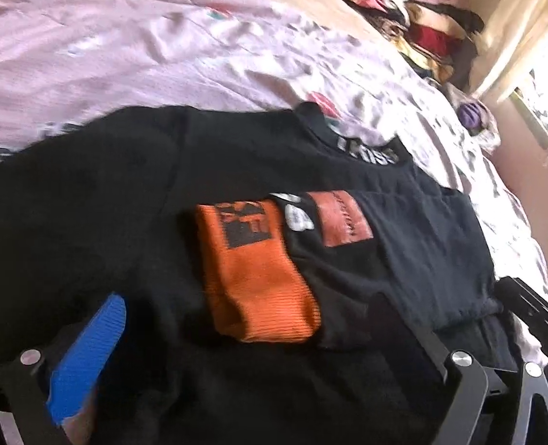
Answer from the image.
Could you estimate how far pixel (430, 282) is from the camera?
I'd estimate 23.8 centimetres.
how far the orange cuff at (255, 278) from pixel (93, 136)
Estimated: 13.3 centimetres.
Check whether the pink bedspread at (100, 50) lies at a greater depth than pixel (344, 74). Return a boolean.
False
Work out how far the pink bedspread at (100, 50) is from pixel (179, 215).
Just about 21.5 centimetres.
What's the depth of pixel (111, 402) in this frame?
Depth: 10.0 centimetres.
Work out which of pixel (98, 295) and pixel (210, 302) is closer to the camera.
Pixel (98, 295) is in front.
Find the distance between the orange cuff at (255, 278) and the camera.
16.1 centimetres or so.
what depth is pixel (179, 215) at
16.2 centimetres, roughly.
